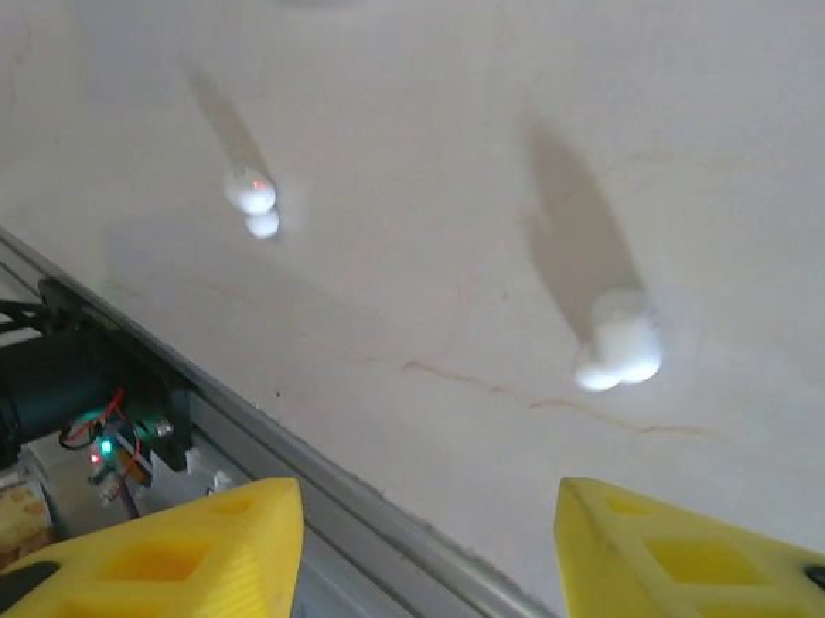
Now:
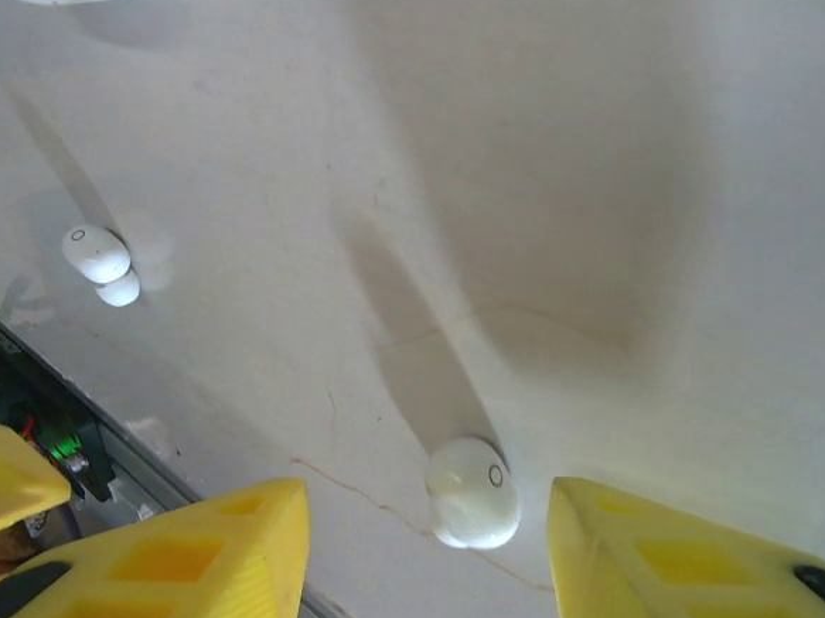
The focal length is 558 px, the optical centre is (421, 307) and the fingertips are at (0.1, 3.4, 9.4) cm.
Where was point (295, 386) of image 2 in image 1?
[422, 287]
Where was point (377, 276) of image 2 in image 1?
[530, 156]
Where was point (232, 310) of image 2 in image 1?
[369, 226]
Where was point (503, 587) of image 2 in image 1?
[613, 443]
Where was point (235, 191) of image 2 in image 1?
[394, 114]
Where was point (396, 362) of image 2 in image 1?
[540, 228]
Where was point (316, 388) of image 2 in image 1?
[445, 282]
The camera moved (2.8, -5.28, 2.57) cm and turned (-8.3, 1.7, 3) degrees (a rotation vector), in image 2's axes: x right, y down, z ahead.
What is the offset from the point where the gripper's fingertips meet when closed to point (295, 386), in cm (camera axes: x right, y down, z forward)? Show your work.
Same point in image 1: (422, 287)
Lens distortion: small
Corrected for the turn = (422, 287) rotated by (8.3, -1.7, -3) degrees = (402, 205)
Parallax in y = 205 − 386 = -181 px
Pixels from centre = 205 − 307 = -102 px
Depth = (focal length × move down − pixels from centre × move ahead) ÷ parallax = (558 × (-5.28) − (-102) × 2.57) ÷ (-181) = (-2946.24 − (-262.14)) ÷ (-181) = -2684.1 ÷ (-181) = 14.8 cm
Right of the camera = (x − centre x) × depth ÷ focal length = (295 − 421) × 14.8 ÷ 558 = -3.3 cm
Down from the camera = (y − centre y) × depth ÷ focal length = (386 − 307) × 14.8 ÷ 558 = 2.1 cm
Offset = (right, down, depth) − fingertips = (-3.3, 2.1, 14.8) − (0.1, 3.4, 9.4) = (-3.4, -1.3, 5.4) cm
Between the fingers? no
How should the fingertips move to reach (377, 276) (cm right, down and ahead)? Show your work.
Same point in image 1: (530, 156)
Lens distortion: small
Corrected for the turn = (530, 156) rotated by (8.3, -1.7, -3) degrees = (508, 61)
Parallax in y = 61 − 276 = -215 px
Pixels from centre = 61 − 307 = -246 px
Depth = (focal length × move down − pixels from centre × move ahead) ÷ parallax = (558 × (-5.28) − (-246) × 2.57) ÷ (-215) = (-2946.24 − (-632.22)) ÷ (-215) = -2314.02 ÷ (-215) = 10.8 cm
Right of the camera = (x − centre x) × depth ÷ focal length = (377 − 421) × 10.8 ÷ 558 = -0.9 cm
Down from the camera = (y − centre y) × depth ÷ focal length = (276 − 307) × 10.8 ÷ 558 = -0.6 cm
Offset = (right, down, depth) − fingertips = (-0.9, -0.6, 10.8) − (0.1, 3.4, 9.4) = (-1.0, -4.0, 1.4) cm
Between the fingers? no
